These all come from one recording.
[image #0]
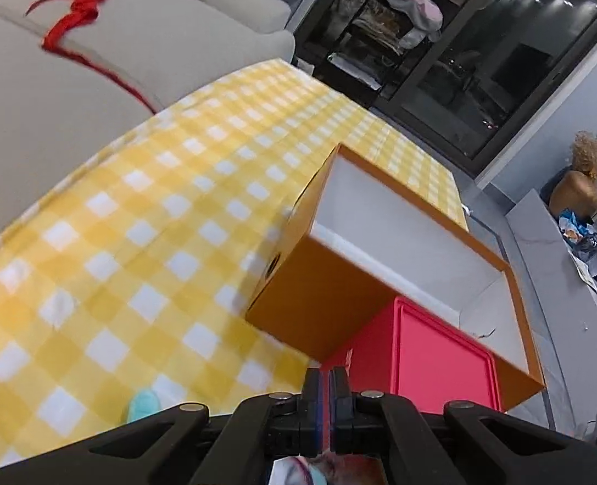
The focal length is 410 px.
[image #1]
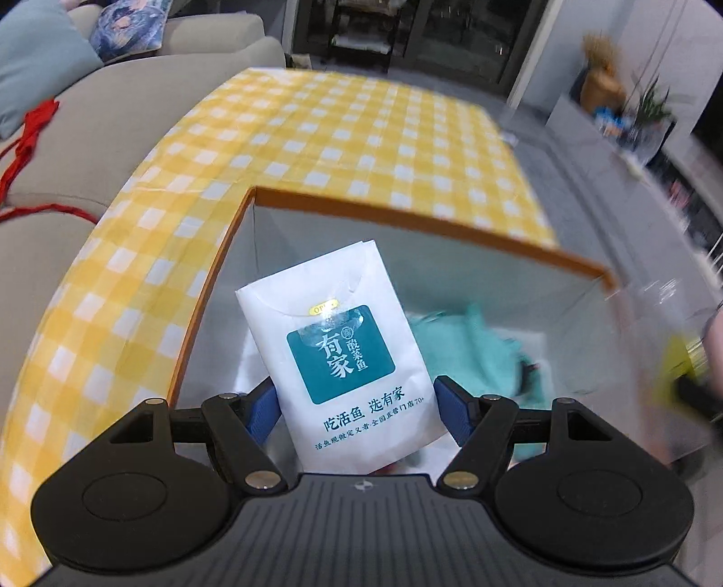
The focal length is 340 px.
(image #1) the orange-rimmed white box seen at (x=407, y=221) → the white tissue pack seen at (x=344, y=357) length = 12 centimetres.
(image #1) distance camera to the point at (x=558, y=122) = 182 centimetres.
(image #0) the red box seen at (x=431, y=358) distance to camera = 28 centimetres.
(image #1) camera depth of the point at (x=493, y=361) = 25 centimetres.
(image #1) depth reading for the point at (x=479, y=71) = 204 centimetres.
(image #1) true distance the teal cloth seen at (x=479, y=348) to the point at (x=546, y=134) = 231 centimetres.
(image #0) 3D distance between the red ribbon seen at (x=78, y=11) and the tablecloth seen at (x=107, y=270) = 59 centimetres.
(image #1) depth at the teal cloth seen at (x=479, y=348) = 25 centimetres.
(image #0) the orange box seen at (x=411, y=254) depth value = 53 centimetres.
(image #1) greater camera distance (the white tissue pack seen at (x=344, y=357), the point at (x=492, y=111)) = The point at (x=492, y=111).
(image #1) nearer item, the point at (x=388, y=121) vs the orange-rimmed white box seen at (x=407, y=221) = The orange-rimmed white box seen at (x=407, y=221).
